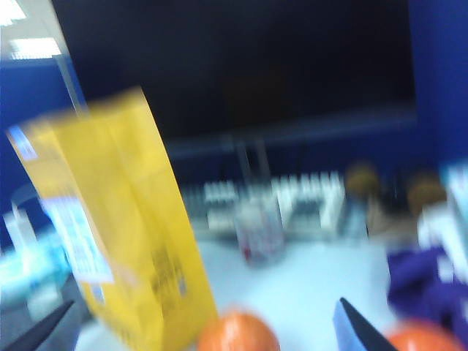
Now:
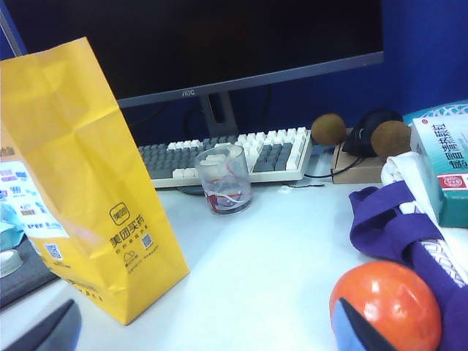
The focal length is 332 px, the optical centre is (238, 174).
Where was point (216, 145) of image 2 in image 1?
[251, 196]
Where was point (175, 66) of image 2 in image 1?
[216, 123]
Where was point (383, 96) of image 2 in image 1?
[418, 154]
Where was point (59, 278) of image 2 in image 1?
[97, 321]
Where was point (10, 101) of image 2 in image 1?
[80, 157]
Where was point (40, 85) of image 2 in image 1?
[105, 143]
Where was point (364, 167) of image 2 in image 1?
[401, 224]
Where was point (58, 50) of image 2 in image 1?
[122, 115]
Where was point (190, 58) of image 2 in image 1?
[231, 116]
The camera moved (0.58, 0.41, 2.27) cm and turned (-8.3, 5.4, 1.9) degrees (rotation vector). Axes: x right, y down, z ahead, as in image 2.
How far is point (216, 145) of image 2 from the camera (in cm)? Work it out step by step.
Match in image 1: (251, 196)
Lens distortion: small
Without the rotation = (251, 196) rotated by (8.3, -5.4, -1.9) degrees = (220, 148)
Disparity in x = 220 - 216 = 4 px, too small to triangulate
Depth by eye ≈ 66.8 cm
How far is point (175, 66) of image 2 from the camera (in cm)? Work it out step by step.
Match in image 1: (216, 123)
Lens distortion: small
Without the rotation = (216, 123) rotated by (8.3, -5.4, -1.9) degrees = (180, 73)
Disparity in y = 73 - 66 = 7 px, too small to triangulate
Depth by eye ≈ 56.3 cm
